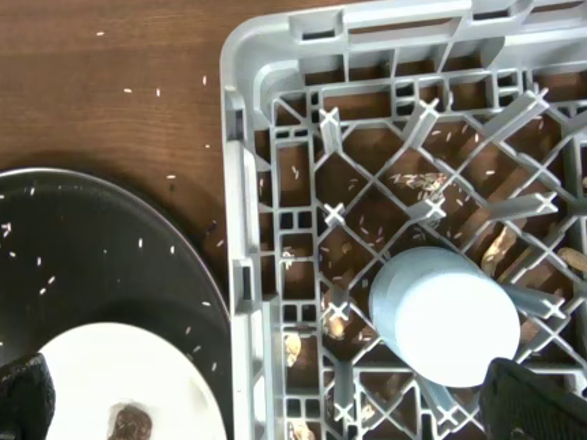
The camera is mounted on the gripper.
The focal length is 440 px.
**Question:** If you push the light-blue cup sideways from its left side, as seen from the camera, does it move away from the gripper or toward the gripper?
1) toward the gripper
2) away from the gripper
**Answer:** 2)

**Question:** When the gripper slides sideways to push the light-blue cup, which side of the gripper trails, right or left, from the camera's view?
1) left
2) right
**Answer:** 1)

